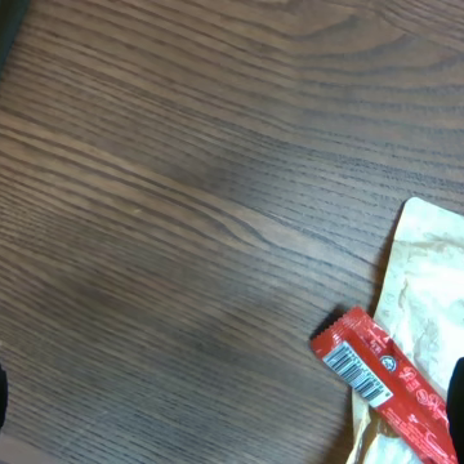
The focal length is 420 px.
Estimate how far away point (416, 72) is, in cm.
22.7
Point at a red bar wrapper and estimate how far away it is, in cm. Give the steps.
Position in the image: (356, 348)
Edge pixels: (376, 410), (416, 369)
Span in pixels = √((416 − 376)² + (410 − 369)²) = 57 px
Physical span ≈ 2.7 cm
Depth = focal length × physical span / span in pixels = 420 × 2.7 / 57 = 19.9 cm
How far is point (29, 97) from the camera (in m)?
0.23
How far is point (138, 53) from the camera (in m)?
0.23
